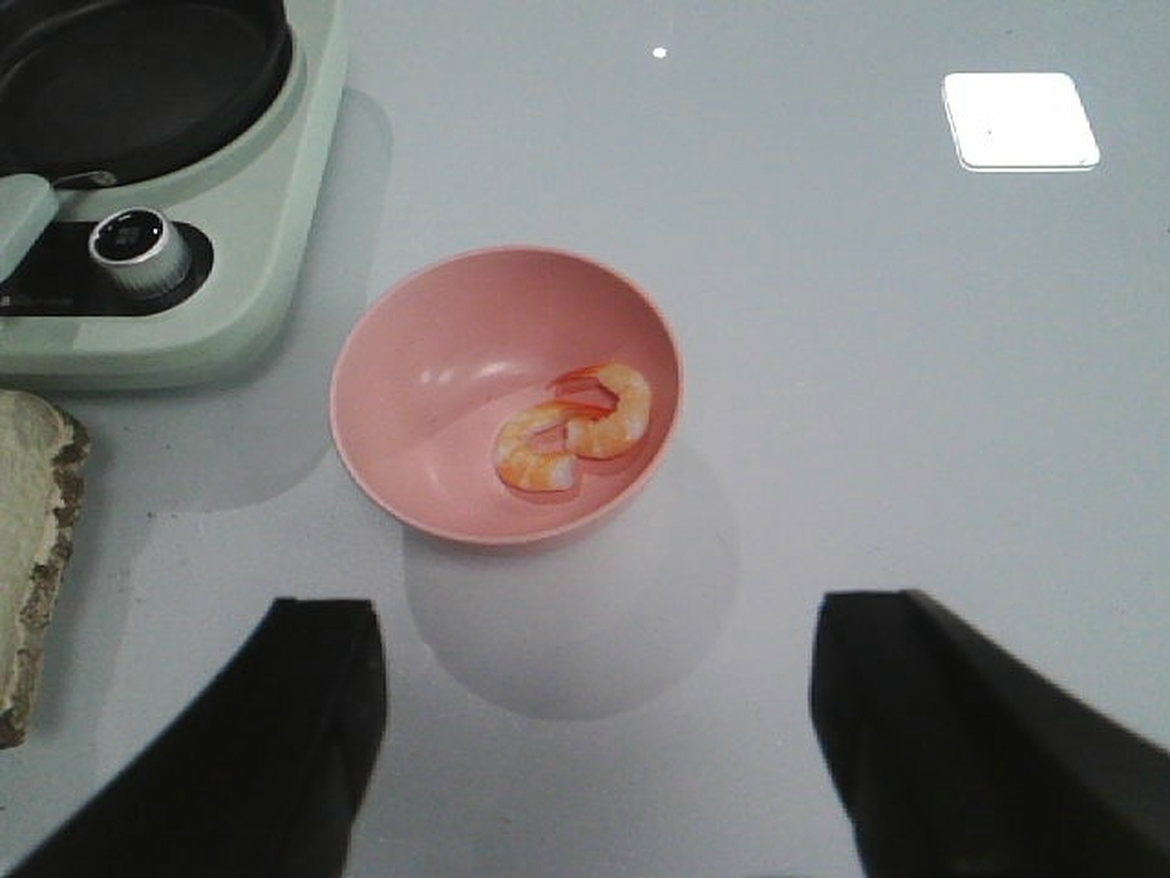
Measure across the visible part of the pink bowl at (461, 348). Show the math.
Real span ≈ 13.1 cm
Edges: (331, 396), (680, 396)
Span in the image = 680 - 331 = 349 px
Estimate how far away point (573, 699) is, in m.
0.33
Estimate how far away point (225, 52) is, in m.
0.45
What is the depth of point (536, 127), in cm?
49.5
